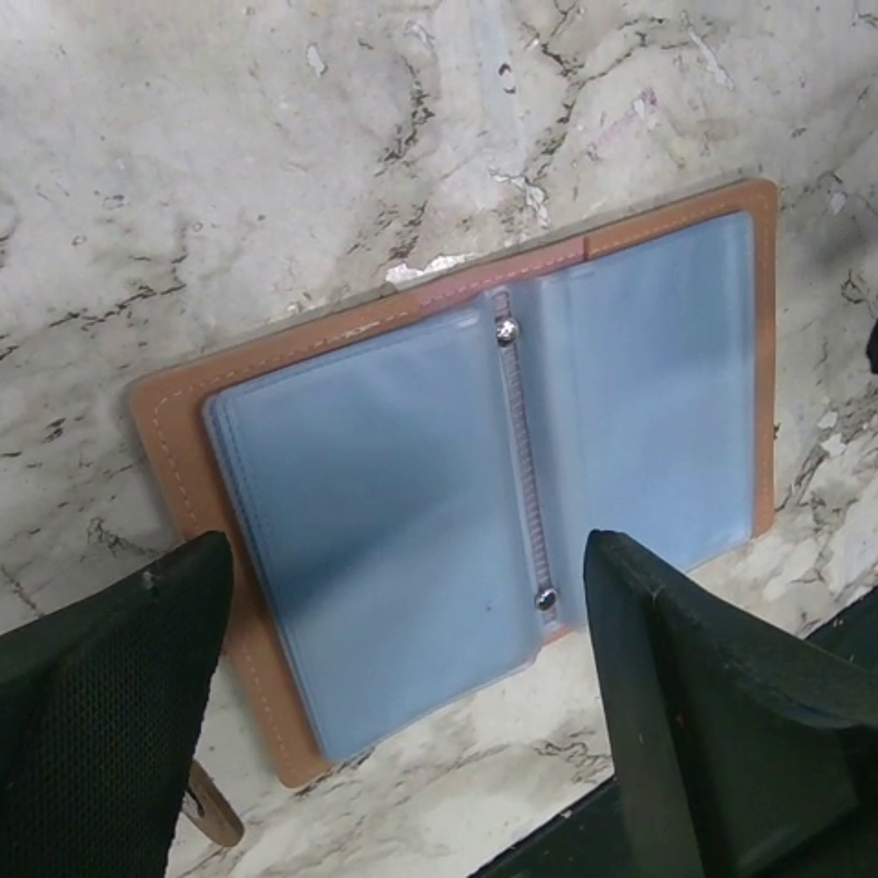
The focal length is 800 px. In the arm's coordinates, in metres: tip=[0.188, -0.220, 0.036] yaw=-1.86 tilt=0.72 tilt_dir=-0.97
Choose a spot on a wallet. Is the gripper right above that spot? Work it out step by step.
Wallet: at (516, 406)
Going straight down, the gripper lands at: (365, 511)
Gap right in the image ≈ 0.038 m
Gap up in the image ≈ 0.016 m
Image right, in the arm's axes = (cos(yaw), sin(yaw)) = (cos(-1.86), sin(-1.86)) = (-0.285, -0.958)
Image up, in the arm's axes = (-sin(yaw), cos(yaw)) = (0.958, -0.285)
Move = gap right * image right + gap up * image up = 0.038 * (-0.285, -0.958) + 0.016 * (0.958, -0.285) = (0.004, -0.041) m
Goal = tip + move = (0.188, -0.220) + (0.004, -0.041) = (0.192, -0.261) m
Distance to move = sqrt(0.004^2 + (-0.041)^2) = 0.041 m
Lined up (within 0.02 m)? 0.041 >= 0.02, so no
